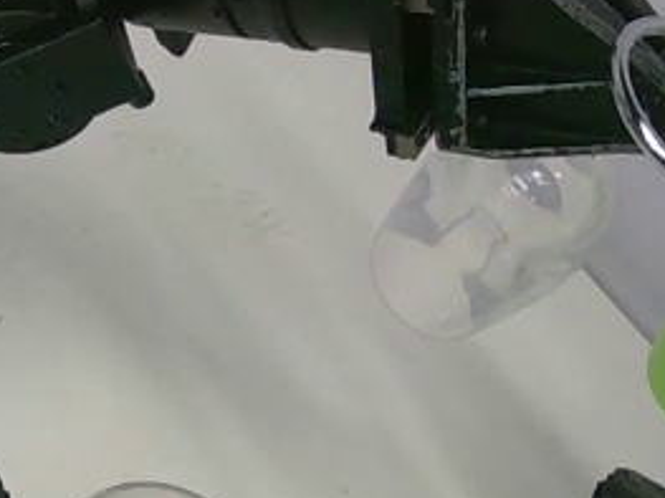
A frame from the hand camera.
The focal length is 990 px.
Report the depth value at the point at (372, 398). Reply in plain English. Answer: Maybe 584 mm.
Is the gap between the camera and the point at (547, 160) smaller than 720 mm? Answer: Yes.
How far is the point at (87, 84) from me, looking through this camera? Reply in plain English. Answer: The camera is 349 mm from the point at (87, 84).
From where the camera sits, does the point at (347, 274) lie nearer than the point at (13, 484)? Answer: No.
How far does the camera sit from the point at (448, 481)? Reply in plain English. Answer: Its depth is about 560 mm.
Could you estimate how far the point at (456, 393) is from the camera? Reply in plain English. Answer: Its depth is about 613 mm.
